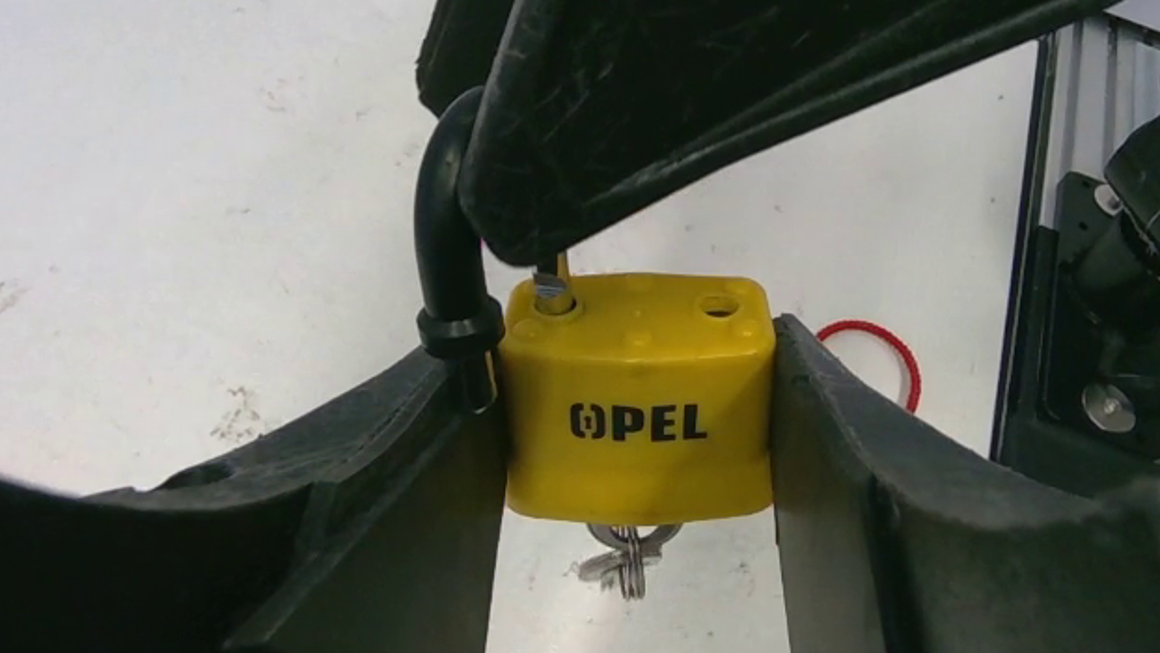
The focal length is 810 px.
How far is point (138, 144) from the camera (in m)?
0.46
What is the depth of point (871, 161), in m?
0.54
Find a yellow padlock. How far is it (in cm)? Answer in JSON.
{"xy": [638, 374], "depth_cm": 12.1}
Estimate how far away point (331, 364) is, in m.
0.40
